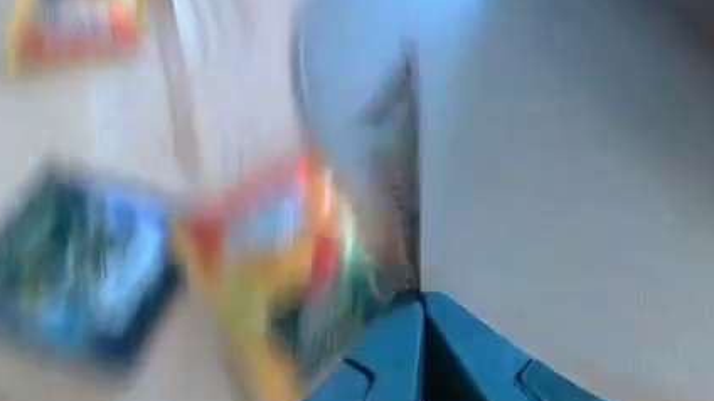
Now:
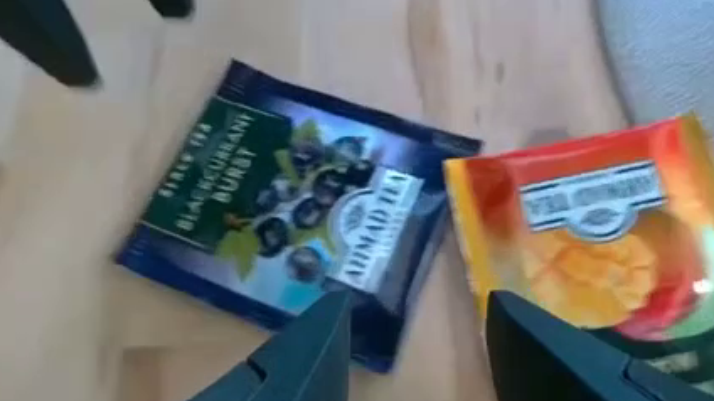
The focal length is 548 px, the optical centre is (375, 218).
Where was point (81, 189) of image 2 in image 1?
out of view
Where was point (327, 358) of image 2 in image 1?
on the gripper
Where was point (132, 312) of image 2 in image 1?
out of view
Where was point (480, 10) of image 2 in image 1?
[223, 110]
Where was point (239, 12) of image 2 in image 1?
[44, 137]
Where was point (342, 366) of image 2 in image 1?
on the gripper
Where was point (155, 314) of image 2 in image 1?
out of view
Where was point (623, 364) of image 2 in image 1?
on the gripper
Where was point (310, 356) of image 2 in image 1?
on the gripper
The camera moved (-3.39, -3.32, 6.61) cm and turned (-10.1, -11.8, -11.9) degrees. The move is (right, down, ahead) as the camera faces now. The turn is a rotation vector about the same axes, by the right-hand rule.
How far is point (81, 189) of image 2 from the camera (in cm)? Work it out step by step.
Match in image 1: out of view, so can't triangulate
Depth by eye ≈ 15.2 cm
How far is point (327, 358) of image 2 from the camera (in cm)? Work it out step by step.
Match in image 1: it moves with the camera, so can't triangulate
Depth by eye ≈ 7.8 cm
